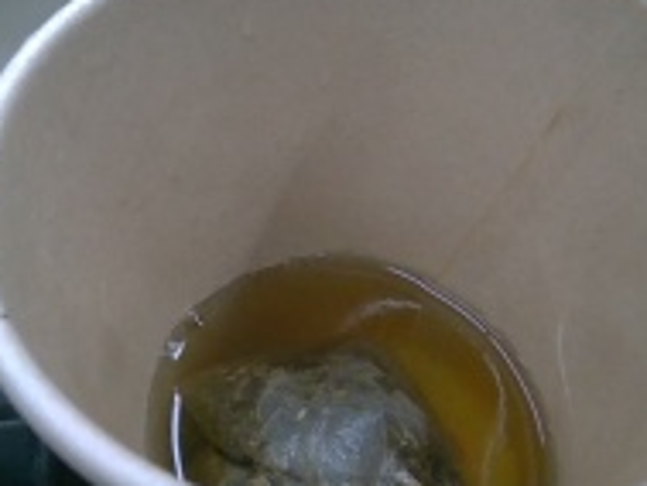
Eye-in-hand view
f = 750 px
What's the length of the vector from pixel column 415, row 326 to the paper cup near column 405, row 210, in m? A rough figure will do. 0.02 m
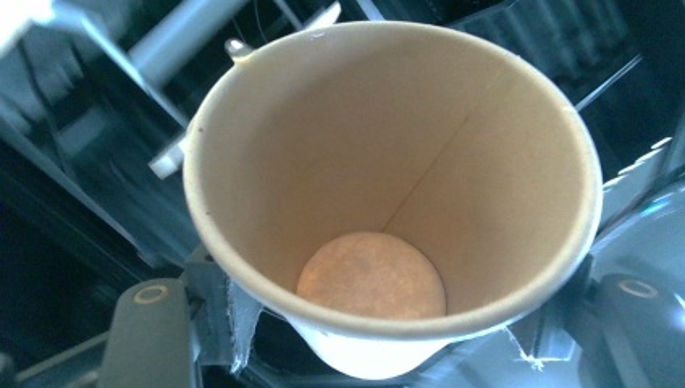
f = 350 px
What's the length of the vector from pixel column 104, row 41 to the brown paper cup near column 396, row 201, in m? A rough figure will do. 2.00 m
